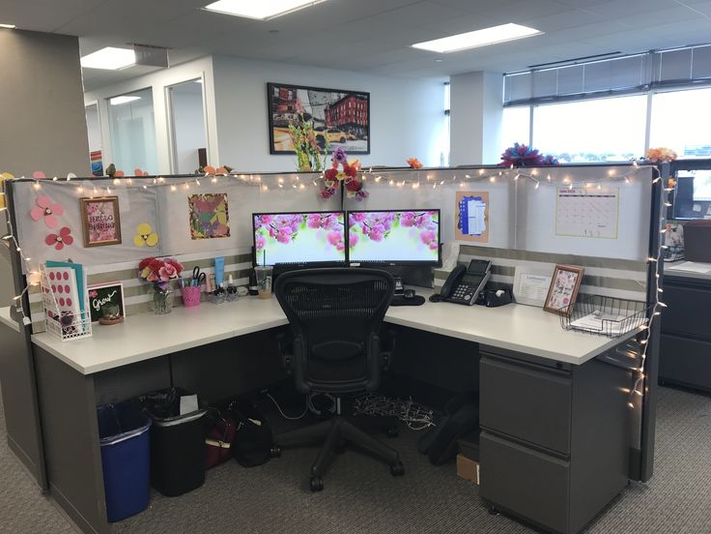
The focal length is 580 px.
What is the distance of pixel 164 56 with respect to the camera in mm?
6328

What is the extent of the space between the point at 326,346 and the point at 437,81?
24.7 ft

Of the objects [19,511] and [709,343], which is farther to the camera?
[709,343]

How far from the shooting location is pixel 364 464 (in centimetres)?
276

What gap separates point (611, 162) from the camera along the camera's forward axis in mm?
2480

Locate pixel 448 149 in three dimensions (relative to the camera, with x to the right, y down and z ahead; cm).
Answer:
(153, -192, 944)

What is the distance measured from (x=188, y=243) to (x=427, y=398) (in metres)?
1.63

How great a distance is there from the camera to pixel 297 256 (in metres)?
3.23

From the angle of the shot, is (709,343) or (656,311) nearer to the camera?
(656,311)

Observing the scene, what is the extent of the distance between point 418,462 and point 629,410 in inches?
38.5

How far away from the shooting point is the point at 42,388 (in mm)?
2500

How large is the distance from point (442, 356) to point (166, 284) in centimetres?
157

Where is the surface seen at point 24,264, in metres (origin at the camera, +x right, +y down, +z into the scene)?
(-1.41, -0.01, 2.45)

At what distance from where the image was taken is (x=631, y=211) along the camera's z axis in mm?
2439

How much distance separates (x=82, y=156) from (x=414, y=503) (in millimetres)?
4678

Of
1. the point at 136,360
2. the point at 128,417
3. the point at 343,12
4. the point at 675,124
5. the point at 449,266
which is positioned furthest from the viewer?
the point at 675,124

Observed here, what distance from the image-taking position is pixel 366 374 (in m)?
2.59

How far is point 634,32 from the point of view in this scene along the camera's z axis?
19.9 feet

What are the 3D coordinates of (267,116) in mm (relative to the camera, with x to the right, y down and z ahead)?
(-1091, -1854, 7109)

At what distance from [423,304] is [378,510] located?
1.00m

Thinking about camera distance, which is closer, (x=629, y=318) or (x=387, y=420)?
(x=629, y=318)

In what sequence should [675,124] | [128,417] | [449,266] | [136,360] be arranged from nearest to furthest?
[136,360] < [128,417] < [449,266] < [675,124]

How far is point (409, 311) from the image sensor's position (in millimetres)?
2783
